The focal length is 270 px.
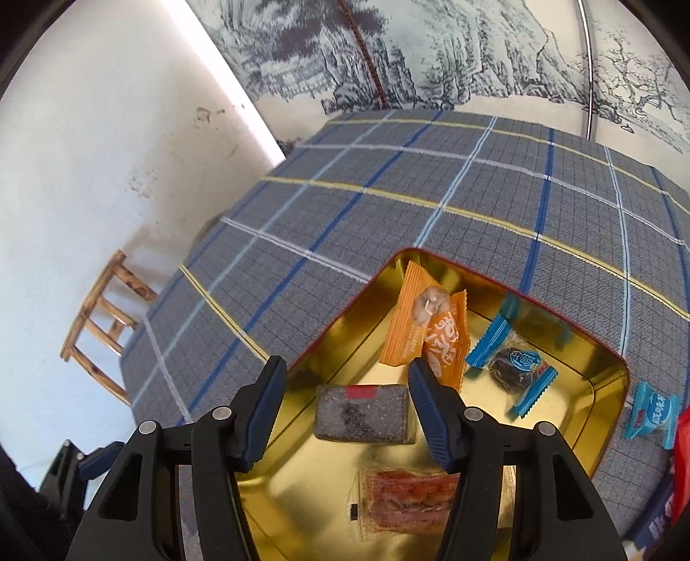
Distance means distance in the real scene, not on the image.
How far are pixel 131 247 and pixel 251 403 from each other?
938mm

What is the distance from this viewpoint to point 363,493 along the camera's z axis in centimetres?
12.6

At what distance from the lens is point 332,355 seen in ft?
0.572

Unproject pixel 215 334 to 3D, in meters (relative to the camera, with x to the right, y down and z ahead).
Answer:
(-0.143, 0.046, 0.266)

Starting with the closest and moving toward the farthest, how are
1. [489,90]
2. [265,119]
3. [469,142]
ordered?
1. [469,142]
2. [489,90]
3. [265,119]

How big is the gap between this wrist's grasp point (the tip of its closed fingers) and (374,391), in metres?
0.035

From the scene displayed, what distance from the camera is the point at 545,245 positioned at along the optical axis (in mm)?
187

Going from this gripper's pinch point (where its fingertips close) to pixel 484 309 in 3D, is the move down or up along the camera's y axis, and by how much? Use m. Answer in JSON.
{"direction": "up", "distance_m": 0.025}

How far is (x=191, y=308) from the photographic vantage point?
311 mm

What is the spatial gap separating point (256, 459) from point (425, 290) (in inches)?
5.21

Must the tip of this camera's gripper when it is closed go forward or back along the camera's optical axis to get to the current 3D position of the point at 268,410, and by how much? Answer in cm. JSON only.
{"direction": "back", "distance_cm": 4.3}

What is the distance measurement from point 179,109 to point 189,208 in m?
0.373

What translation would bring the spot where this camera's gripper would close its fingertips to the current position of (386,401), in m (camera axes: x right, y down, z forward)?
(0.022, 0.027, 0.016)

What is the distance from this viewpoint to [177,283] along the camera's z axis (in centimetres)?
36.3

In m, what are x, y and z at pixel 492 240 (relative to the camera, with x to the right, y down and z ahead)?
(0.132, -0.047, 0.210)

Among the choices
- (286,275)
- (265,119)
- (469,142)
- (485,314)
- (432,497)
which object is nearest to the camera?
(432,497)

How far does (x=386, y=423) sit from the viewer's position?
13.8 centimetres

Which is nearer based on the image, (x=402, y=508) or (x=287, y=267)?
(x=402, y=508)

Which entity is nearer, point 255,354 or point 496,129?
point 255,354

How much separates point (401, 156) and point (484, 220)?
6.77 inches

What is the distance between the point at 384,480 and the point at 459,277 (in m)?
0.131

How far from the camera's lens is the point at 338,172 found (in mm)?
361

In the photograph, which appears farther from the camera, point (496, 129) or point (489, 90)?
point (489, 90)

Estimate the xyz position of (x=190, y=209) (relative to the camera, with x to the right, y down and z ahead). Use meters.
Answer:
(-0.559, -0.299, 0.807)

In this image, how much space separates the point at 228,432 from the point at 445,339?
0.408ft

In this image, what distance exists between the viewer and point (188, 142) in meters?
0.692

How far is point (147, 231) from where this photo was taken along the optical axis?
0.706m
